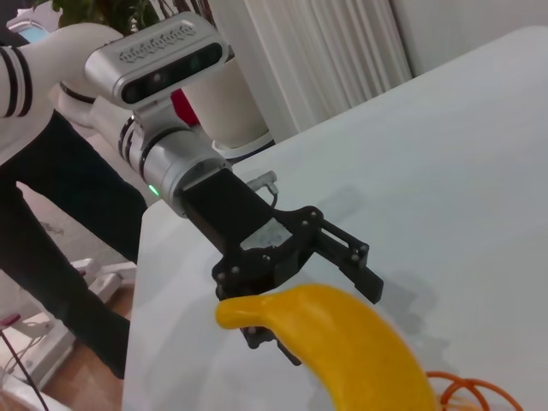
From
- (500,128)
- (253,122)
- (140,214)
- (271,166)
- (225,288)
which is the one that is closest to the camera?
(225,288)

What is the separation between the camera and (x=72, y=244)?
2457 millimetres

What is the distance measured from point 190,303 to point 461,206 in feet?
0.880

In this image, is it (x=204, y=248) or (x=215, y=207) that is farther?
(x=204, y=248)

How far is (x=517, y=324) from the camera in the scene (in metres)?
0.338

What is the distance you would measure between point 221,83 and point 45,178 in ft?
4.168

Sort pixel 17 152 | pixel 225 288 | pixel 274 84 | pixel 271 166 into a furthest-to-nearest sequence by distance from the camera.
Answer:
pixel 274 84, pixel 17 152, pixel 271 166, pixel 225 288

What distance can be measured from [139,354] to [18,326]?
1.882 metres

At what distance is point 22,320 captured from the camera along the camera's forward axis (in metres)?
2.169

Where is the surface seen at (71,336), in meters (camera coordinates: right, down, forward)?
(-0.781, 0.487, 1.968)

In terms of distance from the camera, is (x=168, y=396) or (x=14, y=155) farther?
(x=14, y=155)

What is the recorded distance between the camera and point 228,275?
32.6cm

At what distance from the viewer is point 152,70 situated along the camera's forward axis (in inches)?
14.62

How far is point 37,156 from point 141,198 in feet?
0.944

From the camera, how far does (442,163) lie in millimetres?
521

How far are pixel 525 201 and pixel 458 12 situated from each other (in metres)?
1.182

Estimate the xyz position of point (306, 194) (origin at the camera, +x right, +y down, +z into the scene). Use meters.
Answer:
(0.030, -0.013, 0.585)

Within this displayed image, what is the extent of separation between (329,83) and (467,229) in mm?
1599

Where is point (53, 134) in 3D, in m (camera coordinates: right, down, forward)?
(-0.512, -0.163, 1.187)

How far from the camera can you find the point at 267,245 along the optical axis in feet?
1.133

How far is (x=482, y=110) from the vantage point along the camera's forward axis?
0.572m

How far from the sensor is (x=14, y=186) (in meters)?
1.218

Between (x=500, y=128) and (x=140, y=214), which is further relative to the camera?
(x=140, y=214)
